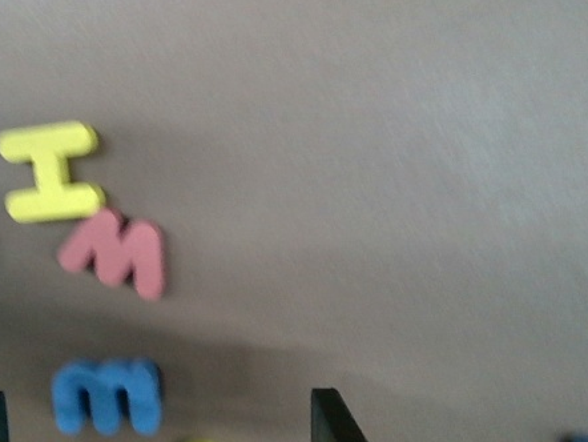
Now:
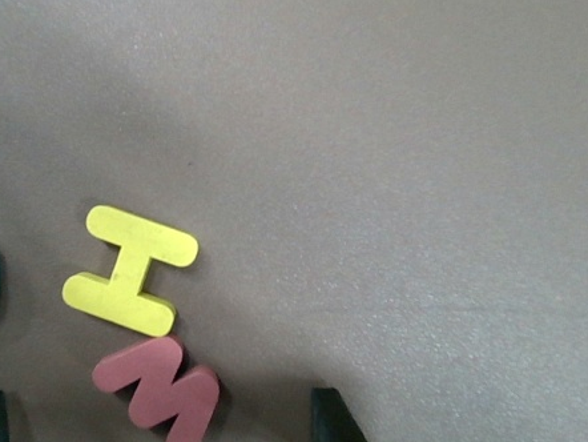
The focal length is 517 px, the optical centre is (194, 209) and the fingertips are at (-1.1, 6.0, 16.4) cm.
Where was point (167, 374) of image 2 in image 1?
[113, 238]
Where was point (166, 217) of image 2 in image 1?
[56, 119]
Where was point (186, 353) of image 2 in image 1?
[124, 217]
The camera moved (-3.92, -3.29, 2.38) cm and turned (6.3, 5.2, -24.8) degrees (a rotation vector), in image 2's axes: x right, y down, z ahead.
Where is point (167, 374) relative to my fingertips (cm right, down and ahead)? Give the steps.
In image 1: (113, 238)
Lens distortion: small
With the camera's turn undone = (113, 238) rotated by (-6.3, -5.2, 24.8) degrees = (47, 247)
Parallax in y = 247 - 374 = -127 px
Pixels from centre = 247 - 209 = 38 px
Depth = (focal length * move down - pixels from centre * move ahead) / parallax = (517 * (-3.29) - 38 * 2.38) / (-127) = (-1700.93 - 90.44) / (-127) = -1791.37 / (-127) = 14.1 cm
Right of the camera = (x - centre x) * depth / focal length = (167 - 194) * 14.1 / 517 = -0.7 cm
Down from the camera = (y - centre y) * depth / focal length = (374 - 209) * 14.1 / 517 = 4.5 cm
From the fingertips = (right, down, depth) - fingertips = (-0.7, 4.5, 14.1) - (-1.1, 6.0, 16.4) = (0.4, -1.5, -2.3) cm
Between the fingers? maybe
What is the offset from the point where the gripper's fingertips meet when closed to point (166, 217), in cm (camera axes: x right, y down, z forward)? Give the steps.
In image 1: (56, 119)
Lens distortion: small
With the camera's turn undone = (56, 119) rotated by (-6.3, -5.2, 24.8) degrees = (48, 114)
Parallax in x = 48 - 166 = -118 px
Pixels from centre = 48 - 194 = -146 px
Depth = (focal length * move right - pixels from centre * move ahead) / parallax = (517 * (-3.92) - (-146) * 2.38) / (-118) = (-2026.64 - (-347.48)) / (-118) = -1679.16 / (-118) = 14.2 cm
Right of the camera = (x - centre x) * depth / focal length = (166 - 194) * 14.2 / 517 = -0.8 cm
Down from the camera = (y - centre y) * depth / focal length = (217 - 209) * 14.2 / 517 = 0.2 cm
From the fingertips = (right, down, depth) - fingertips = (-0.8, 0.2, 14.2) - (-1.1, 6.0, 16.4) = (0.3, -5.8, -2.2) cm
Between the fingers? no
